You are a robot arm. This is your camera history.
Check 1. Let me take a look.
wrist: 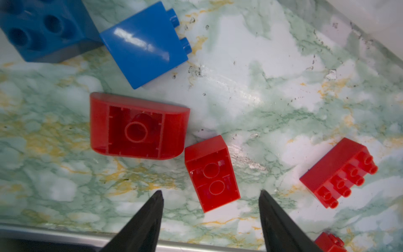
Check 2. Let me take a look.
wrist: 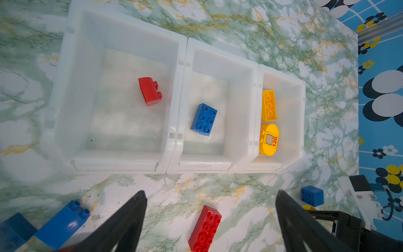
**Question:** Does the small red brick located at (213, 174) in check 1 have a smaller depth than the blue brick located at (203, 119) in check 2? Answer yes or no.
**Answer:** Yes.

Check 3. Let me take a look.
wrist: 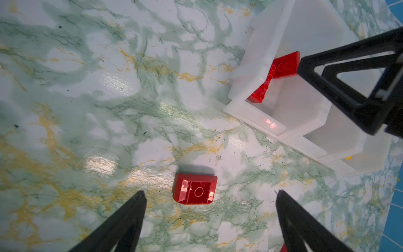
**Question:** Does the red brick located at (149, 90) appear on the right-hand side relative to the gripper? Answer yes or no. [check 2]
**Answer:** No.

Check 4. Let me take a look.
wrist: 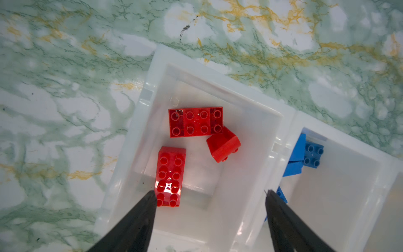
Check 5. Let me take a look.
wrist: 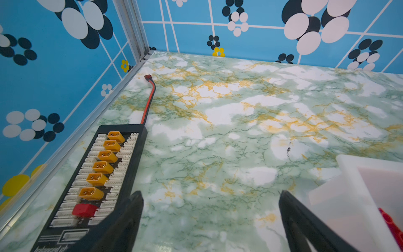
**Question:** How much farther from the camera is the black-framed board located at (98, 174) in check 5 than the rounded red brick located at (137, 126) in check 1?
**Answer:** 7.1 cm.

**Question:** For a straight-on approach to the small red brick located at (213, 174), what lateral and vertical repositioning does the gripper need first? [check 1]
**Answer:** Right by 0.4 cm / up by 0.1 cm.

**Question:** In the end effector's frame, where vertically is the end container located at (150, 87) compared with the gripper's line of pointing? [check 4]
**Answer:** Up by 6.0 cm.

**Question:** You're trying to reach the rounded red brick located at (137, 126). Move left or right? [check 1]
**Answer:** Left.

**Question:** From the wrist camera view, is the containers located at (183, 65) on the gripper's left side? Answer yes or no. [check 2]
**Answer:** Yes.

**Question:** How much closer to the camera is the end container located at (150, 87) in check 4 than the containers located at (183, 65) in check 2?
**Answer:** 8.2 cm.

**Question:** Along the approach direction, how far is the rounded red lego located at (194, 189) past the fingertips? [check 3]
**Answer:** 7.2 cm.

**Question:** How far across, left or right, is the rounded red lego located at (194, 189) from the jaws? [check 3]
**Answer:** Left by 2.0 cm.

